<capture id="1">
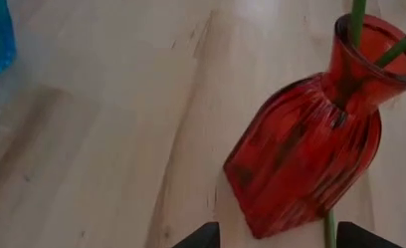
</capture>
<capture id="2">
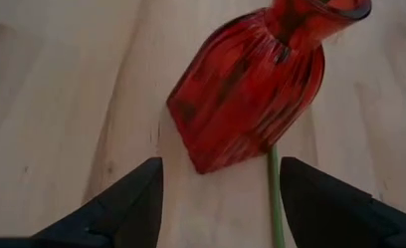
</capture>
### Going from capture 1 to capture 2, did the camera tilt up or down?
down

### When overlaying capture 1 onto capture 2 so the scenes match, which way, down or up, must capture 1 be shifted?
up

